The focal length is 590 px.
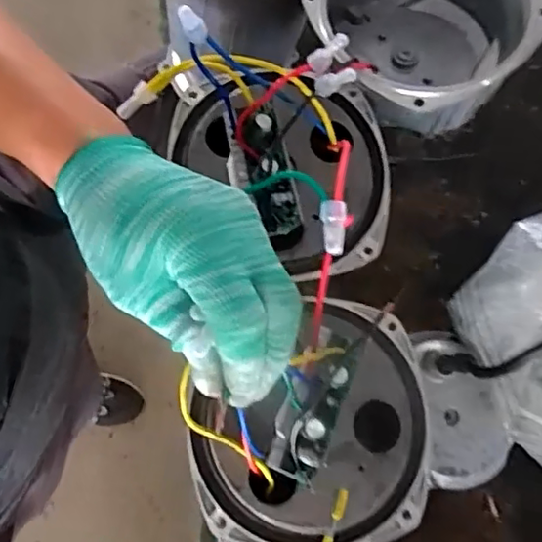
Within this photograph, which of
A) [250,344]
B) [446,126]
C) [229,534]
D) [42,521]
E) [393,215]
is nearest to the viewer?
[250,344]

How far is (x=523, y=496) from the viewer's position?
58.2 cm

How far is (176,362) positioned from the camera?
1.323 m

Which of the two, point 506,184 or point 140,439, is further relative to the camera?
point 140,439

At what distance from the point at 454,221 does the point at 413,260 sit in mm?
58

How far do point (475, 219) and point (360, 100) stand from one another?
0.948ft

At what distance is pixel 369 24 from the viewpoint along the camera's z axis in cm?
43.6

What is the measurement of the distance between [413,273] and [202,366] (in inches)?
15.15

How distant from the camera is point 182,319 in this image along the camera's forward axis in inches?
10.85

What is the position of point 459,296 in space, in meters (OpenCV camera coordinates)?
(0.159, 0.020, 0.522)

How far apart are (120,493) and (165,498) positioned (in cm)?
9.9

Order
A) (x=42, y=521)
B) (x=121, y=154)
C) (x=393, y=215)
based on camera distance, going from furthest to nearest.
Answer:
(x=42, y=521) > (x=393, y=215) > (x=121, y=154)

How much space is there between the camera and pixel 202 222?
0.831 feet

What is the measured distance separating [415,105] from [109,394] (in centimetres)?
108.5

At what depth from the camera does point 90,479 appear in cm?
129.7

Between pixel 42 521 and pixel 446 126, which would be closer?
pixel 446 126

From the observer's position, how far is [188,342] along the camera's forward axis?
27.7 cm

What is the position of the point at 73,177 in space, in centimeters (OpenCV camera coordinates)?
(-10.1, -4.8, 28.7)

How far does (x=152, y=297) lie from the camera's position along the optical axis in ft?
0.907

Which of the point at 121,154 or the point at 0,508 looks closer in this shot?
the point at 121,154

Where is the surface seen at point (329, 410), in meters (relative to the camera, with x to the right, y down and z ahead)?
(0.029, 0.071, 0.312)

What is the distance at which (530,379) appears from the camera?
20.59 inches

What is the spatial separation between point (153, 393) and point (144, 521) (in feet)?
0.883
